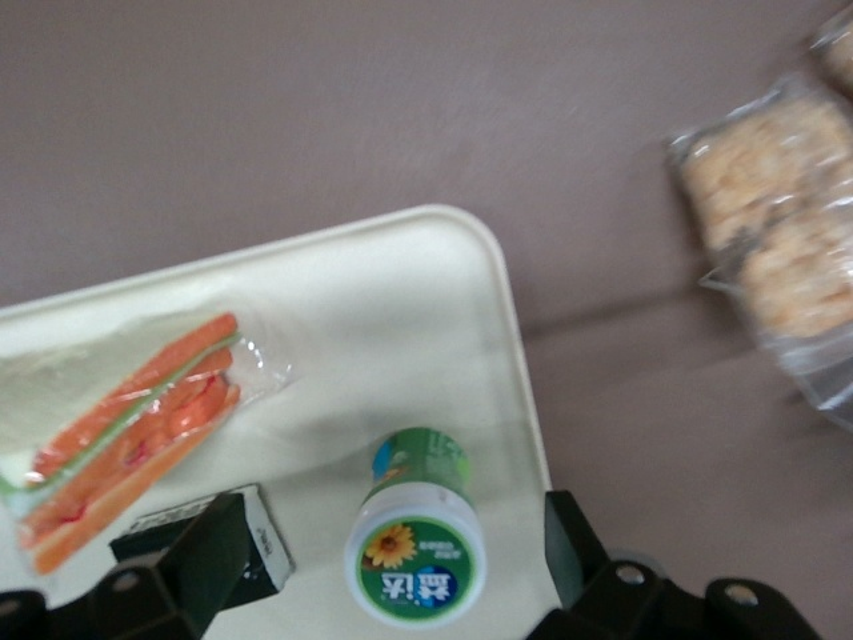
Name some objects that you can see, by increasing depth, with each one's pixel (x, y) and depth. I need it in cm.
1. packaged sandwich: [85, 430], 18.5 cm
2. packaged sandwich: [768, 186], 21.6 cm
3. white plastic tray: [385, 324], 26.2 cm

